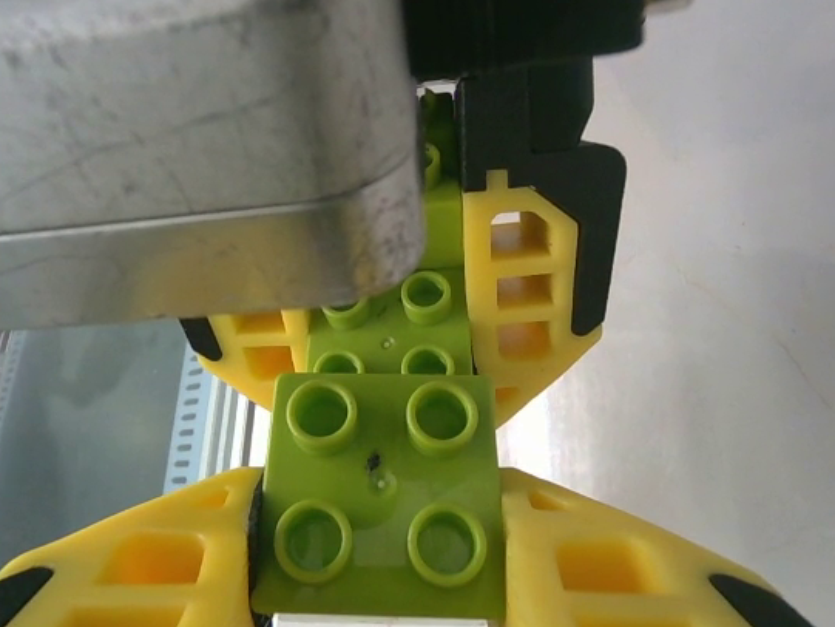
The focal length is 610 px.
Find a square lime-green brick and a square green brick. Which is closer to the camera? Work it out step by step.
Square lime-green brick: at (380, 481), depth ≈ 7.9 cm
Square green brick: at (377, 332), depth ≈ 11.6 cm
Compare the depths: 7.9 < 11.6
Closer: square lime-green brick
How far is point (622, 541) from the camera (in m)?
0.068
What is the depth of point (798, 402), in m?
0.201
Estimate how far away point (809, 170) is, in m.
0.221
